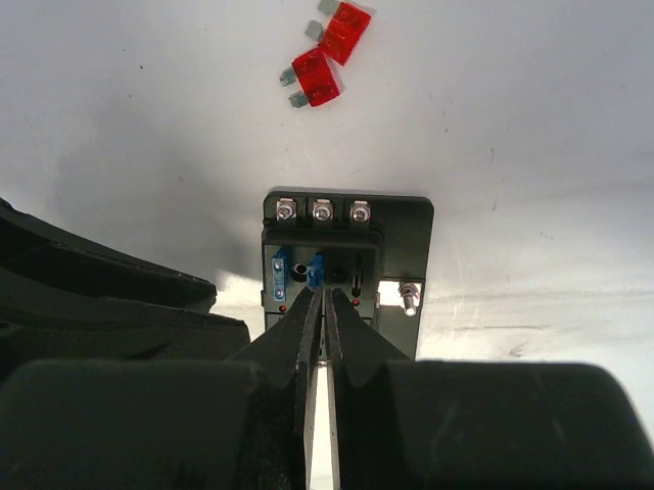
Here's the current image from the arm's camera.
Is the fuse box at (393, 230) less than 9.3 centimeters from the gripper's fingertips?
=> Yes
